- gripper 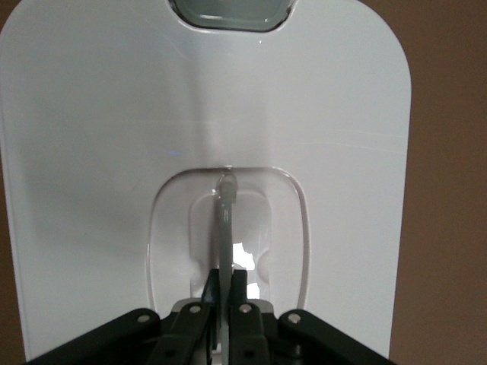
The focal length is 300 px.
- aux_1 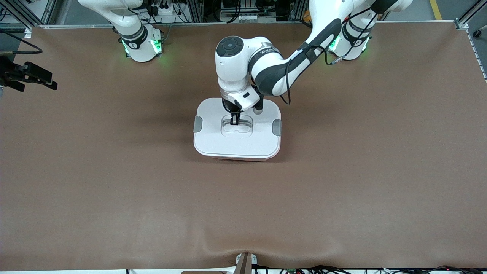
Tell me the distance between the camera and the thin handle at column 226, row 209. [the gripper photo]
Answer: 17.6 centimetres or so.
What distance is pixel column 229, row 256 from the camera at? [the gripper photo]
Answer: That's 16.0 centimetres.
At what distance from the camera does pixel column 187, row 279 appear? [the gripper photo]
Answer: 20.8 centimetres from the camera.
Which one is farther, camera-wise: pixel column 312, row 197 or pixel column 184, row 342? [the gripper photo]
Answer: Pixel column 312, row 197 is further away.
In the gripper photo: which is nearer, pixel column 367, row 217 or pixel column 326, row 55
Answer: Pixel column 326, row 55.
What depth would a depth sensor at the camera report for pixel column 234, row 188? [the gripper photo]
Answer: The camera is 20.1 centimetres from pixel column 234, row 188.
